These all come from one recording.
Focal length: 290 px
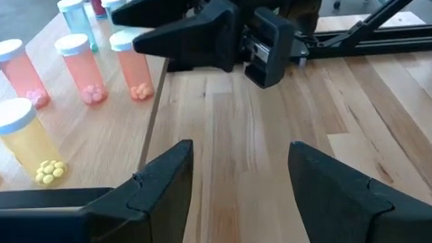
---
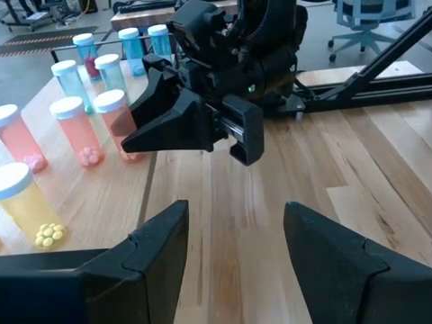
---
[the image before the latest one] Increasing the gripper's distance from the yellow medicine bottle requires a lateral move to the right.
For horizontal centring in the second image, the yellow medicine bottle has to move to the right.
